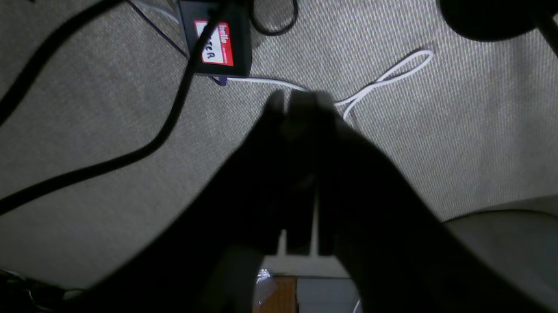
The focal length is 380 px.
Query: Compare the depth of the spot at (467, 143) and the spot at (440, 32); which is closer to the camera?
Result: The nearer one is the spot at (440, 32).
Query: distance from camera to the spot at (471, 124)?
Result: It's about 0.657 metres away.
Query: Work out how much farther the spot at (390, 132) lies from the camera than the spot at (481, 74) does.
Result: The spot at (390, 132) is farther by 0.110 metres.
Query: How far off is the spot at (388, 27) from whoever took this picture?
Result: I'd say 0.528 metres.
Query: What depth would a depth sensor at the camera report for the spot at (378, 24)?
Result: Maybe 0.525 metres.
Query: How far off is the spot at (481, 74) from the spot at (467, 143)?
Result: Best guess: 0.166 metres.
